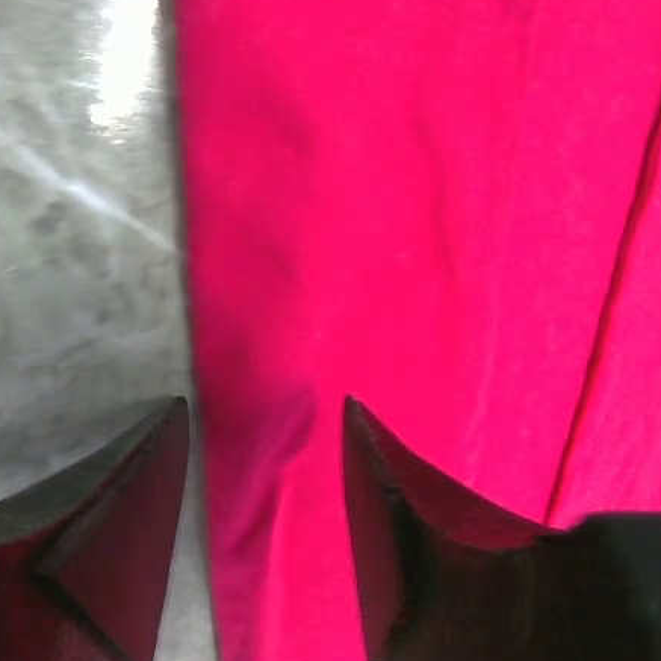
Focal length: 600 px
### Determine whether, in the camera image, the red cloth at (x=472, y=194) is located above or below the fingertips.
The red cloth at (x=472, y=194) appears above the fingertips in the camera image.

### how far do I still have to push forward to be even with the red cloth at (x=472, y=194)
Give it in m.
I'd say 0.06m.

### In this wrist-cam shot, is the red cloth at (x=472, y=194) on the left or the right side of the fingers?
From what I can see, right.

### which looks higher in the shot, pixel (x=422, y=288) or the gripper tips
In the shot, pixel (x=422, y=288) appears higher than the gripper tips.

